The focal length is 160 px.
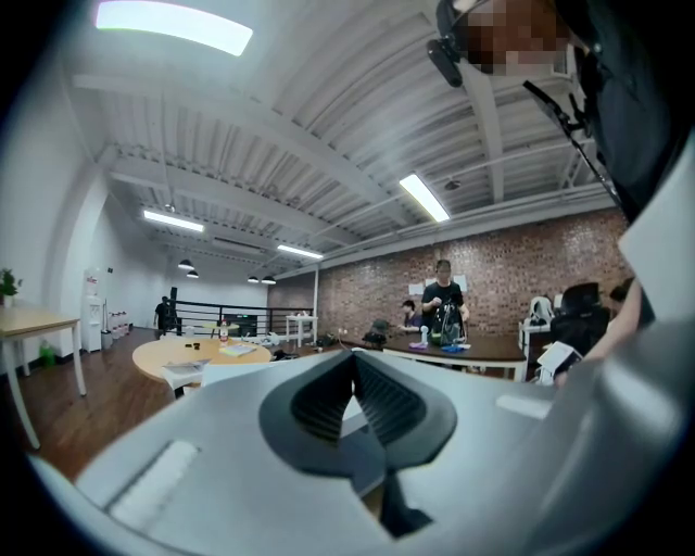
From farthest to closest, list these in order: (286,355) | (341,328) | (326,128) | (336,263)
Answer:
(336,263), (341,328), (286,355), (326,128)

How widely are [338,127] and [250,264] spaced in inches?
180.27

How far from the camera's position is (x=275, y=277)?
4.909 metres

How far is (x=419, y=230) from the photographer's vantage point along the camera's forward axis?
289.6 centimetres

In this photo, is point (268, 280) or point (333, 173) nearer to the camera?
point (333, 173)

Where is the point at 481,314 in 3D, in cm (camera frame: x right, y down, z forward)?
(220.2, 72.3, 226.3)

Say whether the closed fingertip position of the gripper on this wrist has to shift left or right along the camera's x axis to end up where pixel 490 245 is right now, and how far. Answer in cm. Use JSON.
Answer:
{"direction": "right", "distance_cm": 242.1}

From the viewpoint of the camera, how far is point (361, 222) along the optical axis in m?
3.437

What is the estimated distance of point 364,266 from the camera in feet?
13.510

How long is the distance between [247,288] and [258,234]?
1.756m

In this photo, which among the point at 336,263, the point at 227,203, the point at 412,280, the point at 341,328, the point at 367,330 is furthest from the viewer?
the point at 336,263

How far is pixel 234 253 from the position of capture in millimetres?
4194

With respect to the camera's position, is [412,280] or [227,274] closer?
[412,280]

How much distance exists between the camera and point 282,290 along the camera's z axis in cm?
486.4

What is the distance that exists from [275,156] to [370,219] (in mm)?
2168

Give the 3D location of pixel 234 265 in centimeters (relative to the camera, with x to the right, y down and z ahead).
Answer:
(-344.1, -16.9, 432.1)

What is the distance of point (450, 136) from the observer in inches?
52.63

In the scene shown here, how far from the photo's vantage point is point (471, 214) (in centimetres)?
218.7

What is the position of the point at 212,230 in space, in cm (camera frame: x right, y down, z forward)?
(-330.7, -97.7, 323.5)

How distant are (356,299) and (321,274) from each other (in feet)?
5.609

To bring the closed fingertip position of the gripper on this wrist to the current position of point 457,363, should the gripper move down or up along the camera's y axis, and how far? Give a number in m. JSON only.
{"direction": "down", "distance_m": 0.598}

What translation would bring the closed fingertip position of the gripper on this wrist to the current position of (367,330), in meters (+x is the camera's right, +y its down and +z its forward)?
(0.419, 1.347, 3.605)

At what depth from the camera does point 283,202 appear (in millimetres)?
2697

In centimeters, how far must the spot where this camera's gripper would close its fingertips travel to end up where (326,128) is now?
203.0

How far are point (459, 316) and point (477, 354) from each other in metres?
0.417

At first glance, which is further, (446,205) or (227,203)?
(446,205)

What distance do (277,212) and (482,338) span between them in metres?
3.365
